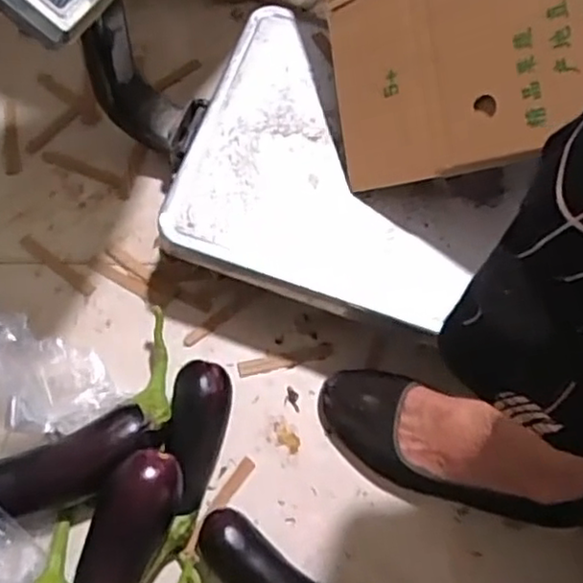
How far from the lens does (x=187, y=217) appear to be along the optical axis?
56.5 cm

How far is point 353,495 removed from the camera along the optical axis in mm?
599

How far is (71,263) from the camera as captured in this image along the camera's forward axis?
630 mm

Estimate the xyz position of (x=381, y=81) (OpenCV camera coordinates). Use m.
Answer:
(0.076, -0.183, 0.547)

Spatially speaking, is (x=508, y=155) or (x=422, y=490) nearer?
(x=508, y=155)

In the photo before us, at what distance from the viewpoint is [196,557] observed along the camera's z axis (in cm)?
55.5

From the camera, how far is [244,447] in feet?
1.968

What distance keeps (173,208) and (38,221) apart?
0.175 meters

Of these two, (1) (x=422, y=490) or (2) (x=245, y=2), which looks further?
(2) (x=245, y=2)

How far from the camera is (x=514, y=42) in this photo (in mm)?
471

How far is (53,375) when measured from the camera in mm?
581

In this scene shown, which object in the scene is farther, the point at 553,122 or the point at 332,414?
the point at 332,414

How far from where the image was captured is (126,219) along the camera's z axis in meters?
0.656

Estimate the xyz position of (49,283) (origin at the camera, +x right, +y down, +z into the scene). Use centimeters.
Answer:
(-24.4, -0.9, 62.1)

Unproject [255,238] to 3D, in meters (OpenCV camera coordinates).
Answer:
(-0.034, -0.049, 0.568)

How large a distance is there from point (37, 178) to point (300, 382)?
353mm

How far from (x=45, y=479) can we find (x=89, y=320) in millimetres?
157

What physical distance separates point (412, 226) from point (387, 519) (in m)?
0.259

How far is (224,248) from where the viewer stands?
0.560 metres

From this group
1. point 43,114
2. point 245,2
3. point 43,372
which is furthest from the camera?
point 245,2

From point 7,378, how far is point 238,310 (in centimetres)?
22.5

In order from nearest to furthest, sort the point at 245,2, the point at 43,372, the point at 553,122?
the point at 553,122
the point at 43,372
the point at 245,2

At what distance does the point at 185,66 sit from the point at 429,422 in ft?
1.557
